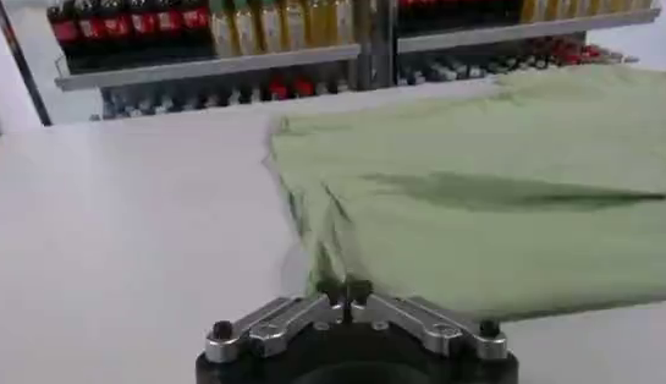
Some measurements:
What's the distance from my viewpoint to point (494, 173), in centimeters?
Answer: Somewhere near 34.0 centimeters.
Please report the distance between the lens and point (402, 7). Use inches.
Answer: 47.2 inches from the camera.
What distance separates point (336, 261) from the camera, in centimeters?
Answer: I'd estimate 25.1 centimeters.
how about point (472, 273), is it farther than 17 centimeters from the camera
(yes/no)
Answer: yes
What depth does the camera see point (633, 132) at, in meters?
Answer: Around 0.395 meters.
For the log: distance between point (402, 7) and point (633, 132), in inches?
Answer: It's about 37.2 inches.
